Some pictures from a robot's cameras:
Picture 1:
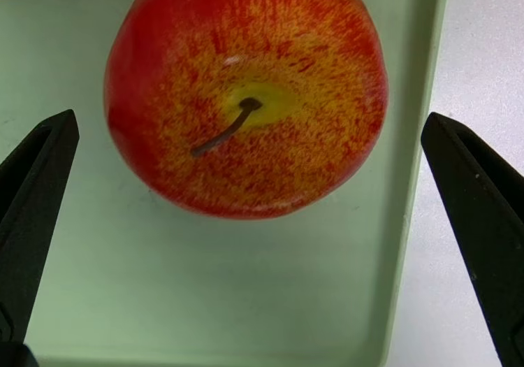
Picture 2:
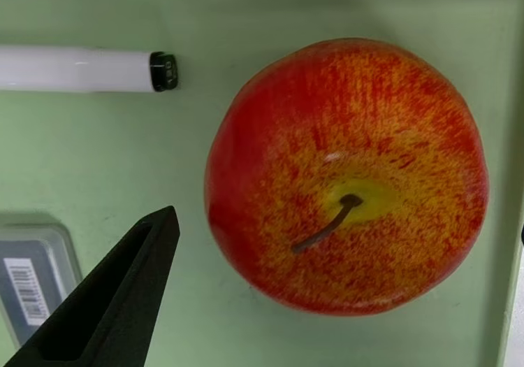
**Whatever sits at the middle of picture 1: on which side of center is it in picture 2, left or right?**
right

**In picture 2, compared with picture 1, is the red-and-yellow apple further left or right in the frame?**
right

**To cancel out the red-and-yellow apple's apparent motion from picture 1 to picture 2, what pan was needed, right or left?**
right

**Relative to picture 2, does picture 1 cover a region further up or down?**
down

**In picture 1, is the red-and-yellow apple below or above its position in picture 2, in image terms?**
above

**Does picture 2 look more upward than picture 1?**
yes

